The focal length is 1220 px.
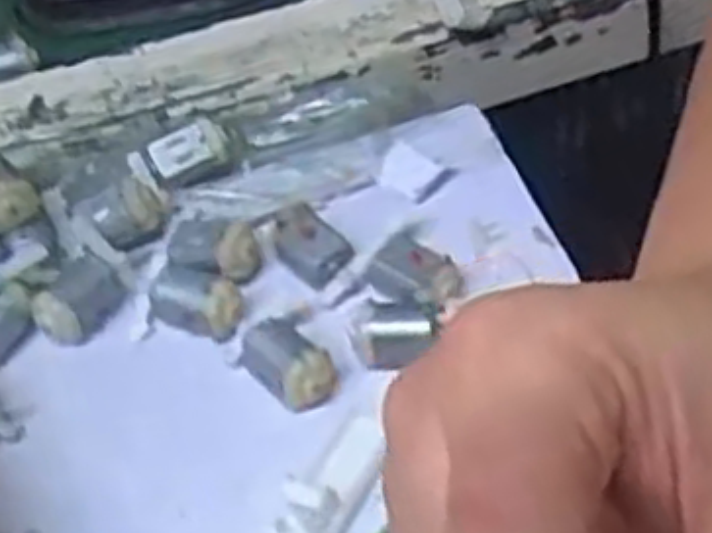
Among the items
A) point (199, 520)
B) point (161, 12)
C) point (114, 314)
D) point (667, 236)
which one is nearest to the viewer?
point (667, 236)

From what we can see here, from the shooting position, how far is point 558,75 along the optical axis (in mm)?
515

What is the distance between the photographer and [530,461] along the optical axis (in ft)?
0.549

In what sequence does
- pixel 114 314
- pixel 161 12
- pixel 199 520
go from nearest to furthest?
pixel 199 520 → pixel 114 314 → pixel 161 12

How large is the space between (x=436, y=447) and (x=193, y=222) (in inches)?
9.81

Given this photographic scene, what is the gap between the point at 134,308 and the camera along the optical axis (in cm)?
41.3

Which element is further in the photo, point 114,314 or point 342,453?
point 114,314

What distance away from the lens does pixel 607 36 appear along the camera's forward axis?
50.7 centimetres

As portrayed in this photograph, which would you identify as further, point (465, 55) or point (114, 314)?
point (465, 55)

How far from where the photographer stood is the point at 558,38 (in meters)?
0.498

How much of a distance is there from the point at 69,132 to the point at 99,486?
0.143m

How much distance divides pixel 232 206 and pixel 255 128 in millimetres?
39

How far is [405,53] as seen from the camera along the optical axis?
47.6 centimetres

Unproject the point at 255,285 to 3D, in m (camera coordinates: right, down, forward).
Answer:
(-0.033, 0.006, 0.416)

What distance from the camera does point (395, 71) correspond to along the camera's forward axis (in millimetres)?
471

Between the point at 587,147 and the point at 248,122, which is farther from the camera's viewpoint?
the point at 587,147

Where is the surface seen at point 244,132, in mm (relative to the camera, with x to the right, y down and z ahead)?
(-41, -50, 463)

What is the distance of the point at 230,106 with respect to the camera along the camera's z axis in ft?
1.526

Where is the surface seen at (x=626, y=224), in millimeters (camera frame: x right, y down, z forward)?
(129, -20, 572)

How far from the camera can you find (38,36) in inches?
20.01

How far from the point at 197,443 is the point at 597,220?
256mm

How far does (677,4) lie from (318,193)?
0.602ft

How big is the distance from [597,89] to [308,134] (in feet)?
0.467
